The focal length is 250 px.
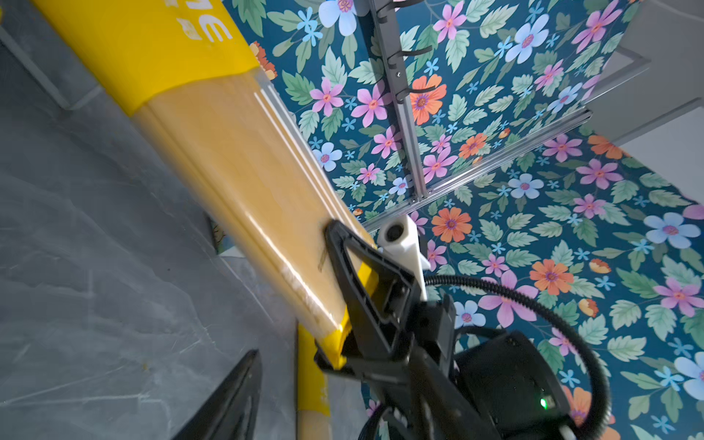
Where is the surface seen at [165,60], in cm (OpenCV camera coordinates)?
(-7.3, -6.5, 10.4)

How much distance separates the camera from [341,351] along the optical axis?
0.526 ft

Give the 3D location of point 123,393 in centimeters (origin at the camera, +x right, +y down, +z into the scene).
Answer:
(-18.0, 13.4, 20.6)

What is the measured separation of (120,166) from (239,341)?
0.257 m

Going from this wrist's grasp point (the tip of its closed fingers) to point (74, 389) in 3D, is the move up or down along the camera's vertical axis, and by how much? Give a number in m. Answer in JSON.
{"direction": "down", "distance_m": 0.065}

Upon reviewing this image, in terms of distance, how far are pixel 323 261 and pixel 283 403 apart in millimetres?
335

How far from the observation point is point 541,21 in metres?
0.507

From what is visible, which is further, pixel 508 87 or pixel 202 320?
pixel 508 87

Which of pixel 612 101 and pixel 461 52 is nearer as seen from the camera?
pixel 461 52

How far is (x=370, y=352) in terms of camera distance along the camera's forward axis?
0.148 meters

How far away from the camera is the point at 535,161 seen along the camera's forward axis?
780 mm

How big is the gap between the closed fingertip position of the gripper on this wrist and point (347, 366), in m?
0.083

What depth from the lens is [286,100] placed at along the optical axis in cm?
49.5

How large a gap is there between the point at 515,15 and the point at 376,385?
66.5 centimetres

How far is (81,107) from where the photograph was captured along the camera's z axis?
0.281 metres

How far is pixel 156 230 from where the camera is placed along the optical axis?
0.301m

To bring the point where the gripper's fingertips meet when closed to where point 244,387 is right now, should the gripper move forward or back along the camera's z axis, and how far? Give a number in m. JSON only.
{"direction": "back", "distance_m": 0.019}

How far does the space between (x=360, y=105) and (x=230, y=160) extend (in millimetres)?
496

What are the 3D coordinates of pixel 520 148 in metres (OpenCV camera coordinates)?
(0.594, -0.225, 0.796)

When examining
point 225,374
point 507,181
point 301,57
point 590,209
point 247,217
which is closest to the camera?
point 247,217

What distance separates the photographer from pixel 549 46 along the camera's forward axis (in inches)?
21.94

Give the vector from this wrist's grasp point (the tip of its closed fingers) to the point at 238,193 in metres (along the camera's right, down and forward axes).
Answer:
(-0.045, -0.064, 0.021)

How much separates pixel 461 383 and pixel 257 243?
191 mm

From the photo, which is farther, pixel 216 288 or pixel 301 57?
pixel 301 57

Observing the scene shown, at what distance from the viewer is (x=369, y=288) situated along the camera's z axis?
172mm

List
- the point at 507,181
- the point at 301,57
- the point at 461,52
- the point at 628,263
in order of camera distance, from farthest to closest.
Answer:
the point at 507,181
the point at 628,263
the point at 461,52
the point at 301,57

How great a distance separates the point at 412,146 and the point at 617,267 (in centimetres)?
56.7
